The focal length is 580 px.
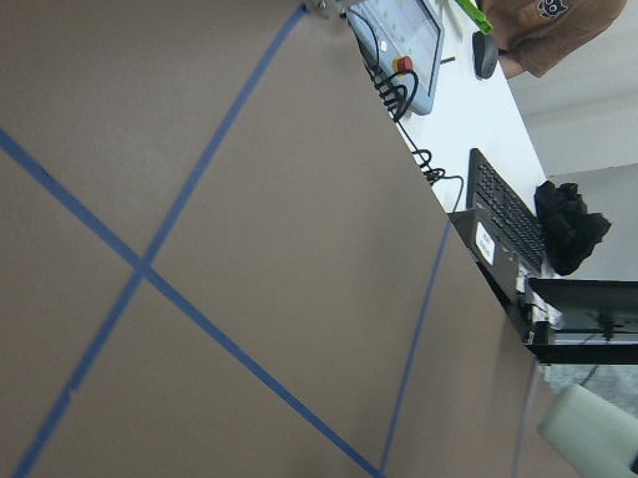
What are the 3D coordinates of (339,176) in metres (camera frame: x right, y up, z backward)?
(0.023, 0.071, -0.658)

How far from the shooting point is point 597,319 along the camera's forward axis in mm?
1163

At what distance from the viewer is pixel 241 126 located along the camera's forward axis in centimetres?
53.8

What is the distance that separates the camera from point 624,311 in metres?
1.087

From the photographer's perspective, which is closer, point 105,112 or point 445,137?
point 105,112

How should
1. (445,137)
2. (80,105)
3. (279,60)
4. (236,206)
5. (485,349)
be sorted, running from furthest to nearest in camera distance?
(445,137) → (485,349) → (279,60) → (236,206) → (80,105)

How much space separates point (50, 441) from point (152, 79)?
280 mm

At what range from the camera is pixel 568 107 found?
2557 mm

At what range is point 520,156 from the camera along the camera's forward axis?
1491 mm

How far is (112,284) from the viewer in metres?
0.417

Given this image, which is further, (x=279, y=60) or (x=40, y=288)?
(x=279, y=60)

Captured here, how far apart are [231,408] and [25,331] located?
0.195 meters

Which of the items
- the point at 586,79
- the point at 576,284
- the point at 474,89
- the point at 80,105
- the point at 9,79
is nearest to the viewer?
the point at 9,79

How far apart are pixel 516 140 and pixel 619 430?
106.8 centimetres

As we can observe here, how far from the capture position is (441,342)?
2.683 feet

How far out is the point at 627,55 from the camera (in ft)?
8.038

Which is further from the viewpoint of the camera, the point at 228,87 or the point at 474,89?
the point at 474,89

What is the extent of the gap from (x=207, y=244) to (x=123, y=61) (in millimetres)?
159

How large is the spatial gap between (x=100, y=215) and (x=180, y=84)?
0.458 ft

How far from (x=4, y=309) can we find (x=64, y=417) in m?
0.084

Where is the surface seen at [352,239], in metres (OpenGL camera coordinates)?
(0.038, -0.001, -0.667)

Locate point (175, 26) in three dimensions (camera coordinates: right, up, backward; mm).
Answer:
(-121, 178, -485)

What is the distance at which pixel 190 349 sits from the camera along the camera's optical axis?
0.467 metres
